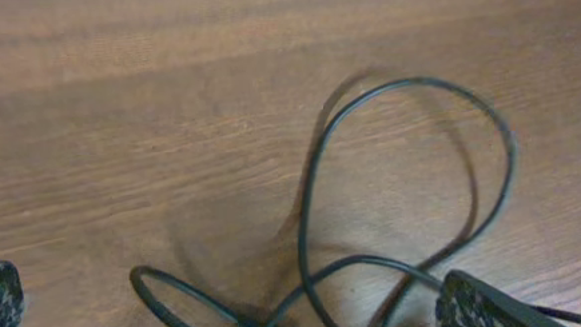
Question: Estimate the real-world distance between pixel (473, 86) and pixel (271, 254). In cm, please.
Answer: ~25.8cm

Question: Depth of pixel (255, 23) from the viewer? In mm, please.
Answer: The depth is 358mm.

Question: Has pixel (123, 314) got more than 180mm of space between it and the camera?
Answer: yep

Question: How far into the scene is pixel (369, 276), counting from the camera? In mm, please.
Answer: It's roughly 342mm from the lens.

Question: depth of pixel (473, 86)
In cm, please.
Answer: Somewhere near 42.9cm.

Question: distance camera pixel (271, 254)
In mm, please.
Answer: 317mm or so.

